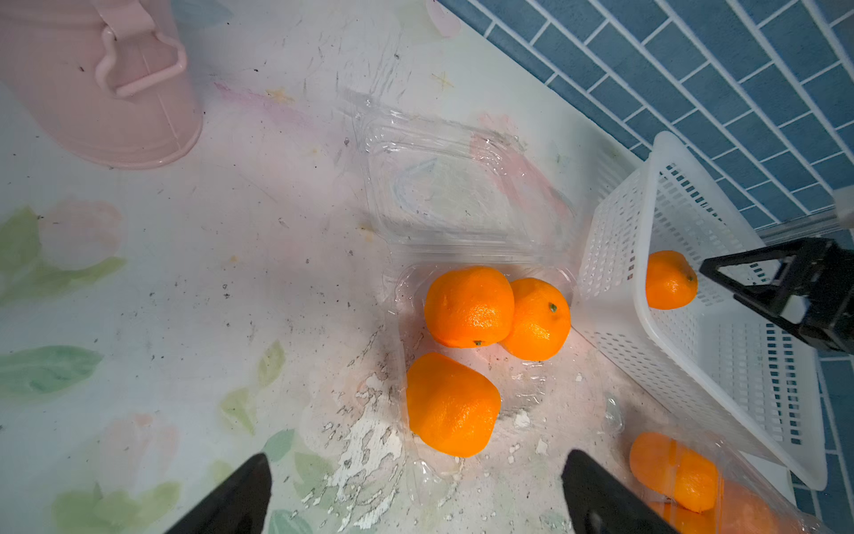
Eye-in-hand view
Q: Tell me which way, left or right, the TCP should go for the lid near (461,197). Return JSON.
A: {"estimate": "right"}
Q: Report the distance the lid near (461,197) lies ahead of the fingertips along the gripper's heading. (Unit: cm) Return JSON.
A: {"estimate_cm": 27.8}
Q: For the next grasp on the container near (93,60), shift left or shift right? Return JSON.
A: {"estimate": "left"}
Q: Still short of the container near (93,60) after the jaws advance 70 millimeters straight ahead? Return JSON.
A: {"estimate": true}
